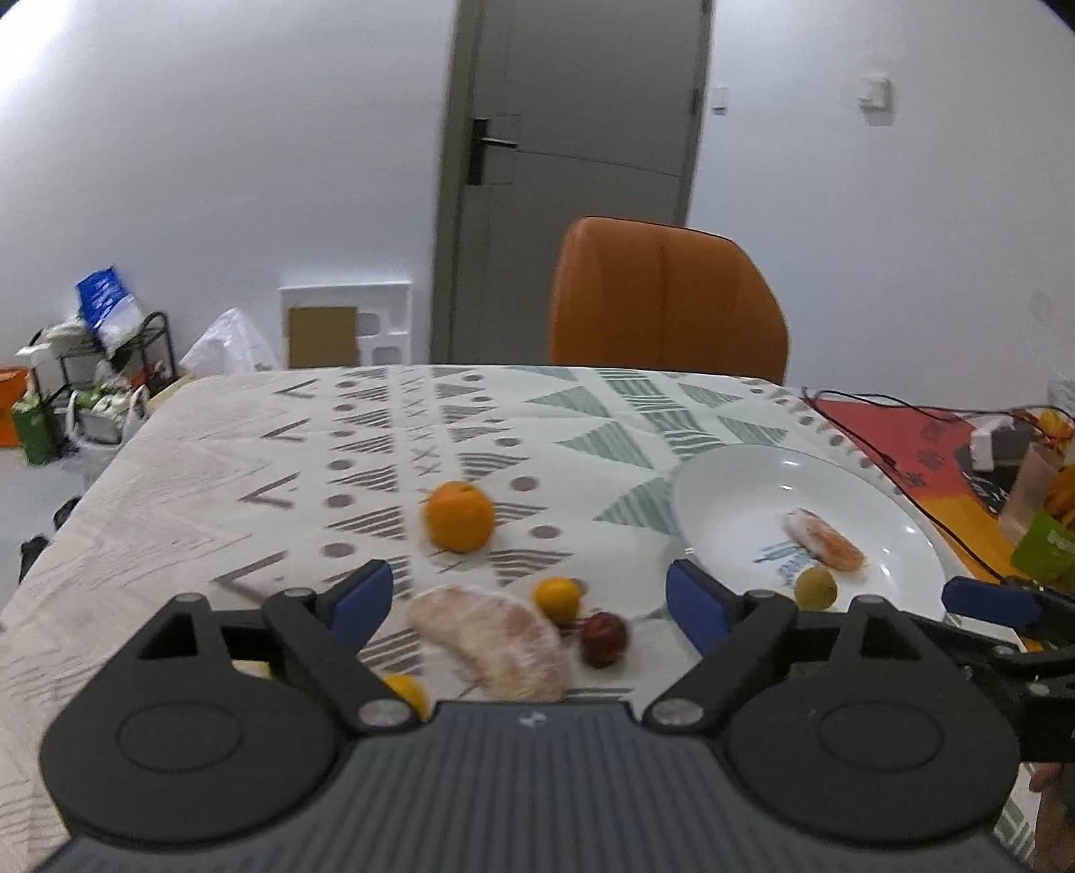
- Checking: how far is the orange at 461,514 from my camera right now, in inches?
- 11 in, roughly.
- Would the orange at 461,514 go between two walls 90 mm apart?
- Yes
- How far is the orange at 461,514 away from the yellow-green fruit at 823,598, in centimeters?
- Estimated: 21 cm.
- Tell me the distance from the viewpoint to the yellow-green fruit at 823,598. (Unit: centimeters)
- 24 cm, roughly.
